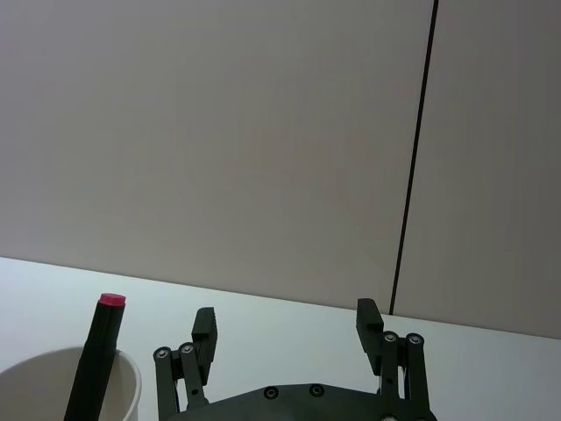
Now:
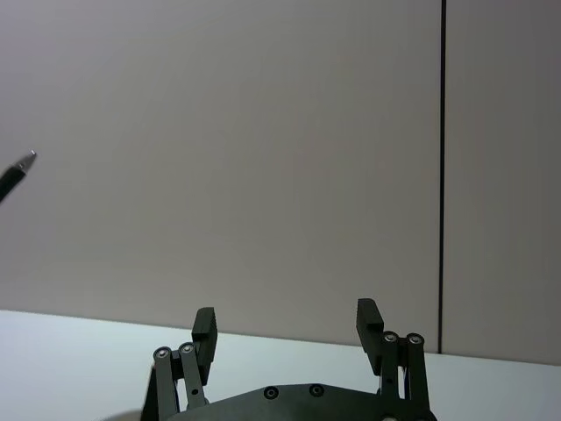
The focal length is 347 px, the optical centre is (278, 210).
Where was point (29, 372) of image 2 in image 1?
out of view
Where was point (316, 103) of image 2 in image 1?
[298, 48]
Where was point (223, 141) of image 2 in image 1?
[194, 80]
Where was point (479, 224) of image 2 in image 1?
[445, 191]
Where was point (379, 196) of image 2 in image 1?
[353, 154]
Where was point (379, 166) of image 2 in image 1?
[356, 123]
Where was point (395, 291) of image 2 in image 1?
[357, 252]
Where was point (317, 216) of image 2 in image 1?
[287, 170]
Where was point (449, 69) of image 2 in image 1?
[439, 26]
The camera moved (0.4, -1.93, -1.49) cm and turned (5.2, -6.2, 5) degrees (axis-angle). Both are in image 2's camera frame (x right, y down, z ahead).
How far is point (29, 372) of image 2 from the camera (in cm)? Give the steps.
Match in image 1: out of view, so can't triangulate
Depth ≈ 46.4 cm
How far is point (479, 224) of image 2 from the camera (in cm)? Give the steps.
Match in image 1: (445, 191)
Lens distortion: small
Corrected for the turn = (445, 191) rotated by (-5.2, 6.2, -5) degrees = (492, 205)
Shift in y = 205 - 224 = -19 px
Pixels from centre = 205 - 210 = -5 px
Depth = (focal length · move down - pixels from centre · move ahead) / shift = (347 · (-1.93) - (-5) · (-1.49)) / (-19) = (-669.71 - 7.45) / (-19) = -677.16 / (-19) = 35.6 cm
